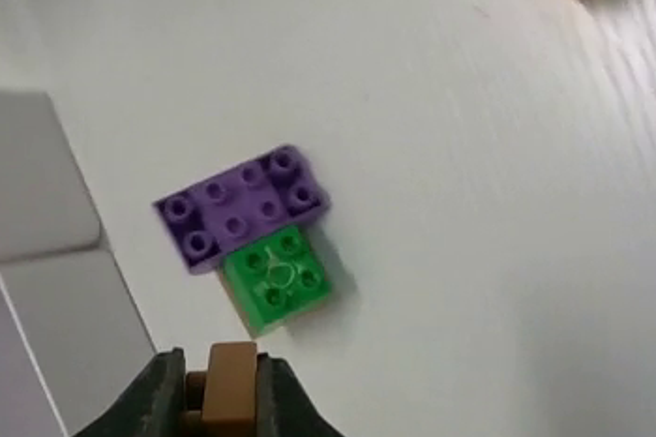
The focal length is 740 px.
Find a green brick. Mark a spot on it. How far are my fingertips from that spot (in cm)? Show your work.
Where the fingertips would meet: pixel (223, 374), depth ~ 14.9 cm
Green brick: pixel (276, 280), depth ~ 28.5 cm
Forward = object depth - fingertip depth = 28.5 - 14.9 = 13.6 cm
Right of the fingertips ~ 1.4 cm
Down from the fingertips ~ -1.9 cm
Distance = sqrt(forward**2 + right**2 + down**2) = sqrt(13.6**2 + 1.4**2 + (-1.9)**2) = 13.8 cm
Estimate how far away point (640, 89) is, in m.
0.226
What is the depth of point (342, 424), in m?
0.316
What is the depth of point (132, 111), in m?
0.358
